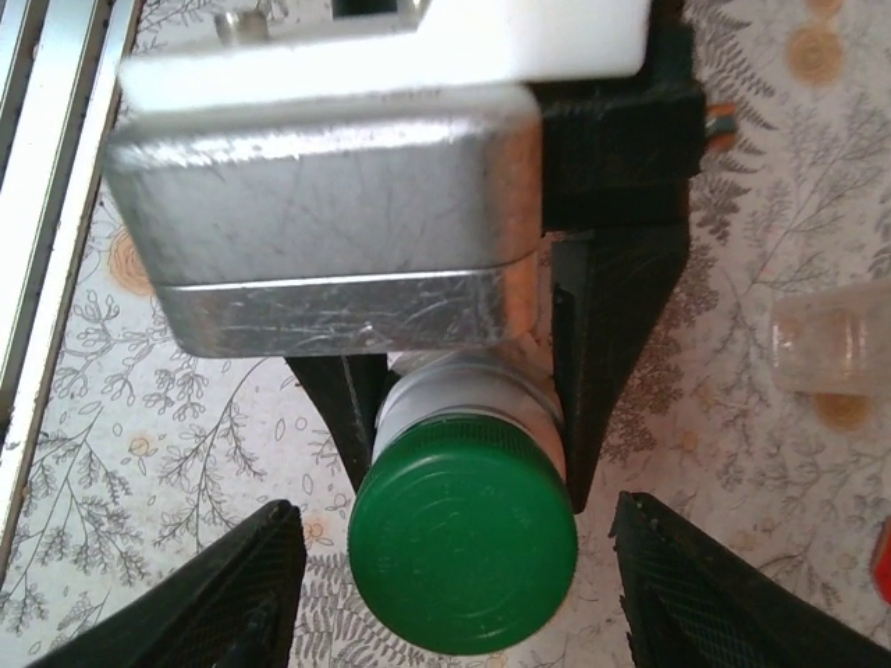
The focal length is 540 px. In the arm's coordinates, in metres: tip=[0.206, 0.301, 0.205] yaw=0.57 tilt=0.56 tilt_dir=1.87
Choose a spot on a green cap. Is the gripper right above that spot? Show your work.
Green cap: pixel (465, 542)
Spot straight below the gripper: (458, 520)
Gap right in the picture ≈ 0.000 m
Gap up in the picture ≈ -0.002 m
Picture right, in the arm's axes = (cos(yaw), sin(yaw)) = (cos(0.57), sin(0.57)) = (0.842, 0.540)
Picture up, in the arm's axes = (-sin(yaw), cos(yaw)) = (-0.540, 0.842)
Move = gap right · picture right + gap up · picture up = 0.000 · (0.842, 0.540) + (-0.002) · (-0.540, 0.842) = (0.001, -0.002) m
Target = tip + move = (0.206, 0.301) + (0.001, -0.002) = (0.207, 0.299) m
Distance to move = √(0.001² + (-0.002)²) = 0.002 m
Lined up (within 0.02 m)? 0.002 < 0.02, so yes
